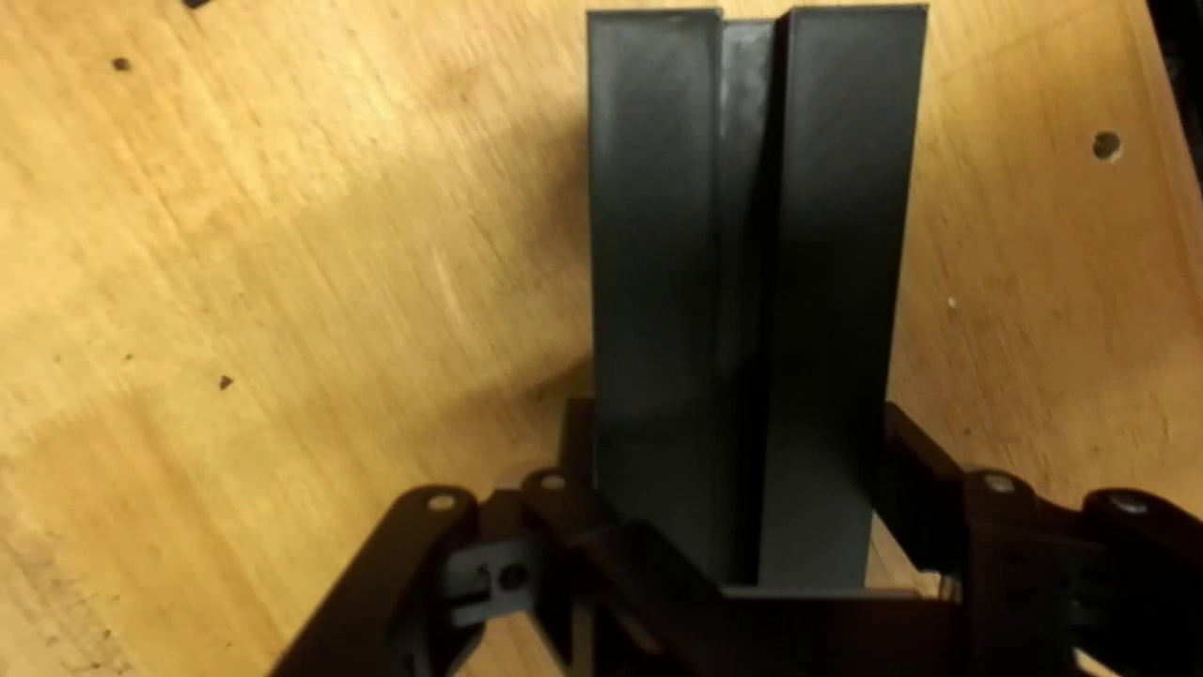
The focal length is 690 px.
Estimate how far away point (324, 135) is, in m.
0.200
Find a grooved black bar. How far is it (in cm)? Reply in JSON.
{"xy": [853, 48], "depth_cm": 12.6}
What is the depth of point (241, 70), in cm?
19.5
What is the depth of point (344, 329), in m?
0.210
